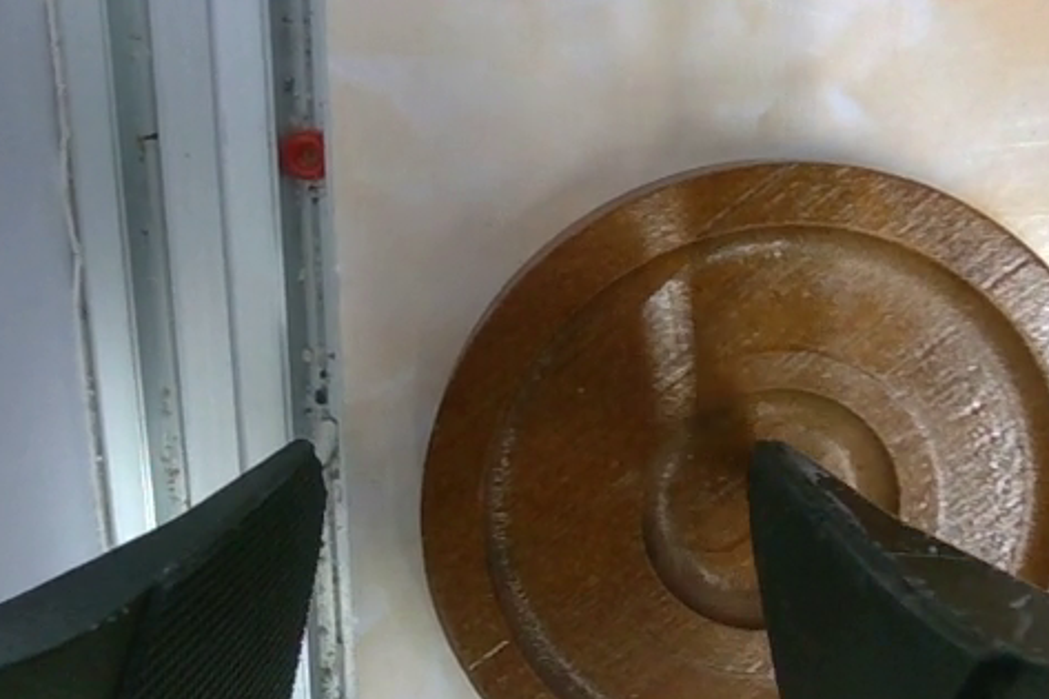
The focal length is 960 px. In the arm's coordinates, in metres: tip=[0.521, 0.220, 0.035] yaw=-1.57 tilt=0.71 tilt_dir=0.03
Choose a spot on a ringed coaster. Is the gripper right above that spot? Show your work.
Ringed coaster: at (783, 300)
Where the gripper would land: (535, 468)
Offset right in the image ≈ 0.037 m
Offset up in the image ≈ 0.027 m
Image right, in the arm's axes = (cos(yaw), sin(yaw)) = (cos(-1.57), sin(-1.57)) = (0.001, -1.000)
Image up, in the arm's axes = (-sin(yaw), cos(yaw)) = (1.000, 0.001)
Move = offset right · image right + offset up · image up = 0.037 · (0.001, -1.000) + 0.027 · (1.000, 0.001) = (0.027, -0.037) m
Goal = tip + move = (0.521, 0.220) + (0.027, -0.037) = (0.548, 0.183) m
Length of the move = √(0.027² + (-0.037)²) = 0.046 m
Lined up (within 0.02 m)? 0.046 ≥ 0.02, so no
